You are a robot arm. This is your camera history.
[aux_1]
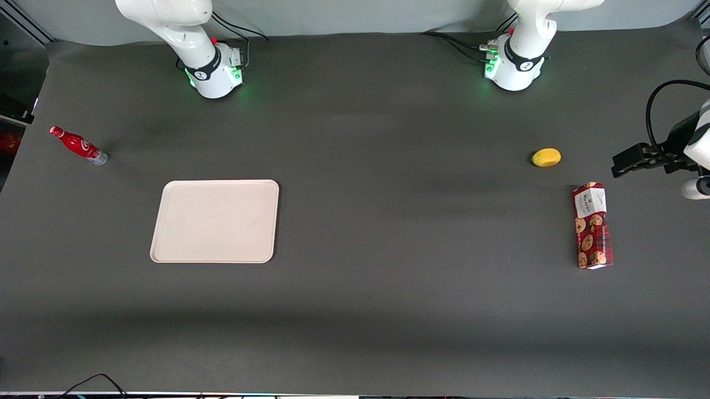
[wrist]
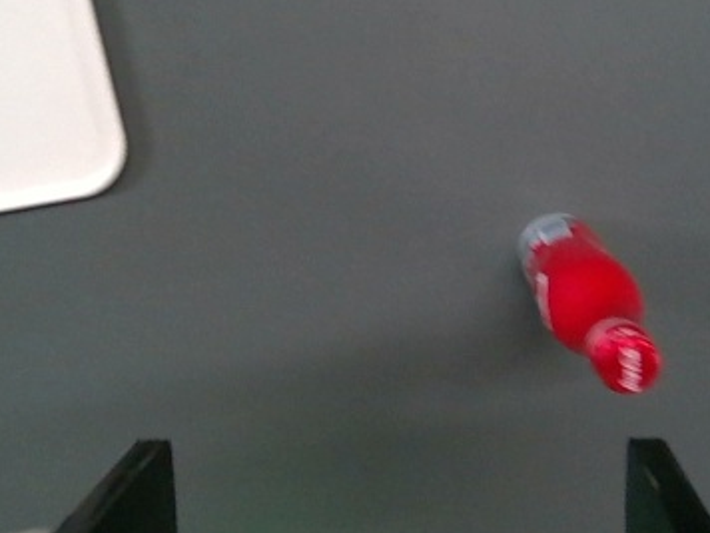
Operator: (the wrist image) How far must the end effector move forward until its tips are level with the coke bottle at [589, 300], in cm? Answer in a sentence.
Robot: The approach depth from the fingertips to the coke bottle at [589, 300] is about 21.8 centimeters.
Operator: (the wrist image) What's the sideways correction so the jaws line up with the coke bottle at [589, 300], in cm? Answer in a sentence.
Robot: The arm's lateral step to align the jaws with the coke bottle at [589, 300] is 8.1 centimeters to the right.
